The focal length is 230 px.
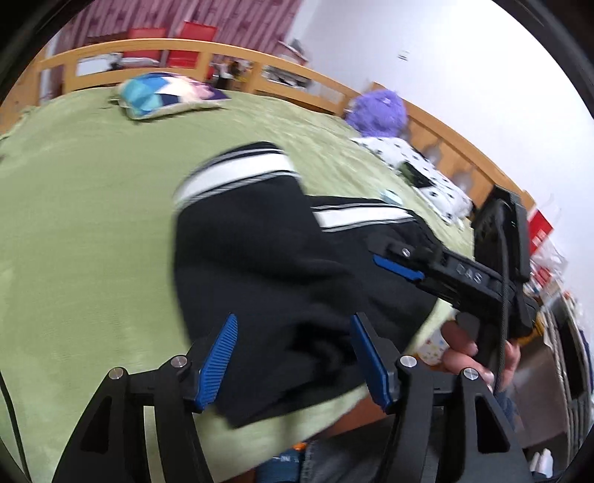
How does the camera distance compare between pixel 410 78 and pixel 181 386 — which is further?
pixel 410 78

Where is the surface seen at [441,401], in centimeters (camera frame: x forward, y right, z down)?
(5.8, 5.4, 5.3)

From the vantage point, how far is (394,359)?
0.076m

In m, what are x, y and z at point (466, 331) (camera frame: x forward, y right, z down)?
(0.153, 0.154, 0.066)

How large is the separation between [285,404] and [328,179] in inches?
19.93

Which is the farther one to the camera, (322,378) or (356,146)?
(356,146)

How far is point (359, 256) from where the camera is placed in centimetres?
34.0

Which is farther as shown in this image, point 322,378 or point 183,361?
point 322,378

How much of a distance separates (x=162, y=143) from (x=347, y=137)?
3.142 ft

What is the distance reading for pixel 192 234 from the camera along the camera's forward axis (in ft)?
0.670

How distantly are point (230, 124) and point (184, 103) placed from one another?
0.164 m

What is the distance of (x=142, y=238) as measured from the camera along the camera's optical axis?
0.761 ft

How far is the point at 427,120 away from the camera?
102.5 cm

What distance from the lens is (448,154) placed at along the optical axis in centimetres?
99.4

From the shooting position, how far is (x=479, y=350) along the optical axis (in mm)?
139

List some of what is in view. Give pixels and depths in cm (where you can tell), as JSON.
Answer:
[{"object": "wooden rail", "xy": [297, 74]}, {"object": "colourful pillow", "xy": [166, 95], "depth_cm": 44.0}, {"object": "spotted pillow", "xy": [419, 167]}, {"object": "purple plush toy", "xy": [378, 111], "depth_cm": 109.5}, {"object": "green bedspread", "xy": [85, 223]}]

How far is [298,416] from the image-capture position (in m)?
0.179

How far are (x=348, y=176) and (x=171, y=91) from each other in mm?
579
